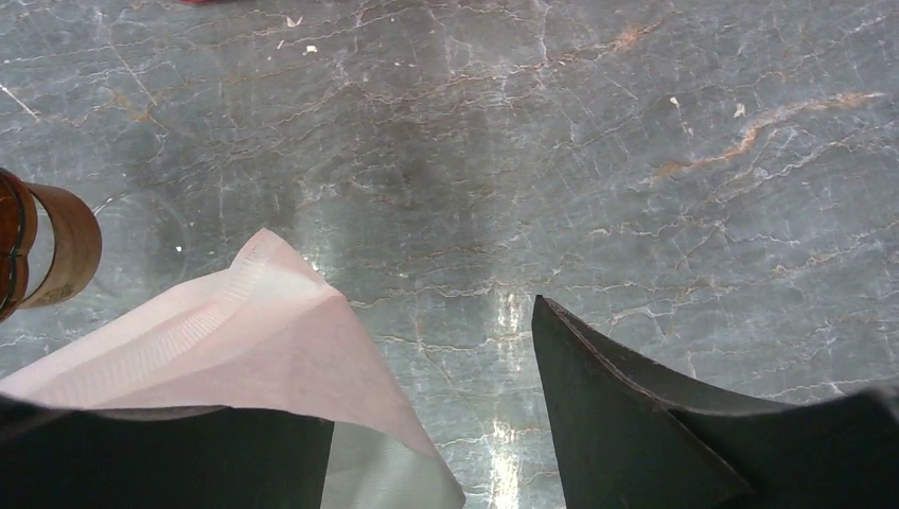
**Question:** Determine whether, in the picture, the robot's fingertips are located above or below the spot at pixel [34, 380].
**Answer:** above

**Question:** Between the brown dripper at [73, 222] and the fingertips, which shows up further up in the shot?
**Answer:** the brown dripper at [73, 222]

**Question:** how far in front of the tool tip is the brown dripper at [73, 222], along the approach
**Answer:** 0.089 m

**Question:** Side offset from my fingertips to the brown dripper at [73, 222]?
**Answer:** 0.198 m left

